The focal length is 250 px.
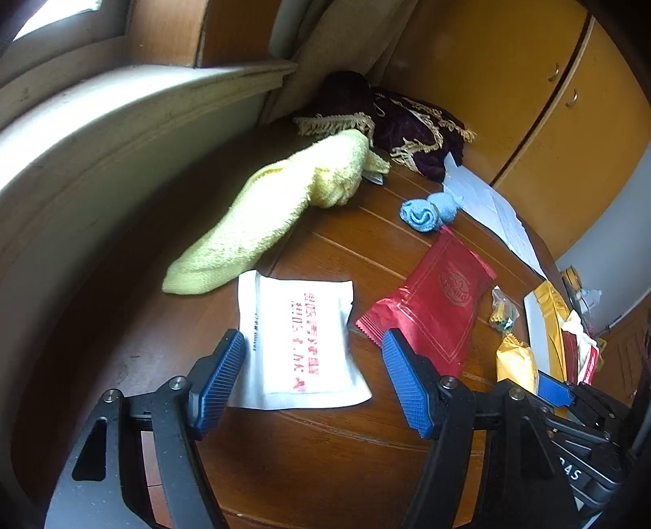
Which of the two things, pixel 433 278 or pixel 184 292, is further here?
pixel 433 278

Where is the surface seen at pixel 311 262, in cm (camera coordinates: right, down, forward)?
(-0.1, -0.3, 17.4)

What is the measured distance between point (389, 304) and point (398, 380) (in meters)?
0.074

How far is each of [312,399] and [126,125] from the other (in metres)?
0.168

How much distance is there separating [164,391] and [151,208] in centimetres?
14.3

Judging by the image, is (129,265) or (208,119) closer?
(129,265)

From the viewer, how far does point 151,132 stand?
106 millimetres

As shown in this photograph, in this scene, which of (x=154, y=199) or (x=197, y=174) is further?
(x=197, y=174)

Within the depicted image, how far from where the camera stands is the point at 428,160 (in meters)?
0.338

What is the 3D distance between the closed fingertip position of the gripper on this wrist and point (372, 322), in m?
0.044

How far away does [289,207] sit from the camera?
0.504 feet

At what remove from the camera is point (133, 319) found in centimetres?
11.0

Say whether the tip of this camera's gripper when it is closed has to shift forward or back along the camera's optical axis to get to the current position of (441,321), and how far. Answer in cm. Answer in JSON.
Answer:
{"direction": "forward", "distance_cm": 2.5}

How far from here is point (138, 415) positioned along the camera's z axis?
0.059 metres

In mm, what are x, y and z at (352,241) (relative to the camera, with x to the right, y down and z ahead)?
(32, -21, 200)

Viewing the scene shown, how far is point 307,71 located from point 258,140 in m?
0.112

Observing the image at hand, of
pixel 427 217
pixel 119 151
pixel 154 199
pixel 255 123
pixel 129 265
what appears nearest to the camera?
pixel 119 151

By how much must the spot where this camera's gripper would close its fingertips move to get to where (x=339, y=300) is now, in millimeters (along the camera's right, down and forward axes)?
(16, -15, 19)

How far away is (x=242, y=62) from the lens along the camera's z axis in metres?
0.157

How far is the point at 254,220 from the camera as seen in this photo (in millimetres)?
145

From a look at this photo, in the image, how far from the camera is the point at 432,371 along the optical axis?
8.1 centimetres

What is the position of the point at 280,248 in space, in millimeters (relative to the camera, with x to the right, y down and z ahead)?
(-22, -13, 172)

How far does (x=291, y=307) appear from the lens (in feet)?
0.451

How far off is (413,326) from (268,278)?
0.321 ft

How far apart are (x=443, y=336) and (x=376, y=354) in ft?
0.166

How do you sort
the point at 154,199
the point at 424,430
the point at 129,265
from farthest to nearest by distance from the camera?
1. the point at 154,199
2. the point at 129,265
3. the point at 424,430

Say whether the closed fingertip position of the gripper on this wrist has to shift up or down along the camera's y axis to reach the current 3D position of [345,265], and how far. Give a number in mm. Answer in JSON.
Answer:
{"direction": "up", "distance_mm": 36}
